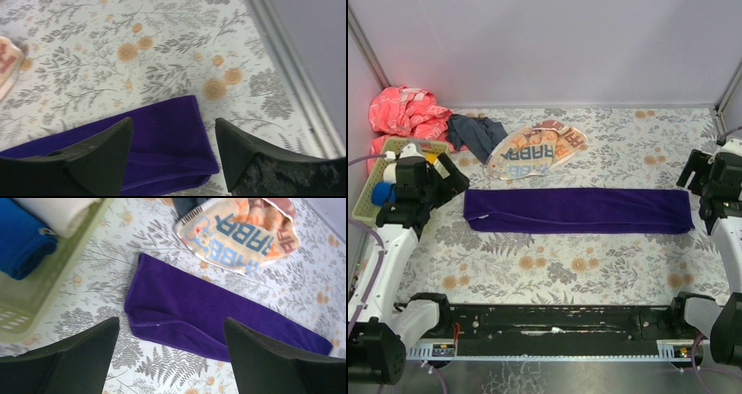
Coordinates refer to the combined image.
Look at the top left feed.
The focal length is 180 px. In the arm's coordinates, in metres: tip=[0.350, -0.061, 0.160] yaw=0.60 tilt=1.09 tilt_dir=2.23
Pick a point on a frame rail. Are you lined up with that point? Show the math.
Frame rail: at (293, 90)
Going straight down, the gripper lands at: (186, 128)
Offset right in the picture ≈ 0.183 m
Offset up in the picture ≈ 0.062 m
Picture right, in the arm's axes = (cos(yaw), sin(yaw)) = (cos(0.60), sin(0.60)) = (0.825, 0.565)
Picture up, in the arm's axes = (-sin(yaw), cos(yaw)) = (-0.565, 0.825)
Move = offset right × picture right + offset up × picture up = 0.183 × (0.825, 0.565) + 0.062 × (-0.565, 0.825) = (0.116, 0.155) m
Target = tip + move = (0.350, -0.061) + (0.116, 0.155) = (0.466, 0.094) m
Distance to move = √(0.116² + 0.155²) = 0.194 m
Lined up (within 0.02 m)? 0.194 ≥ 0.02, so no
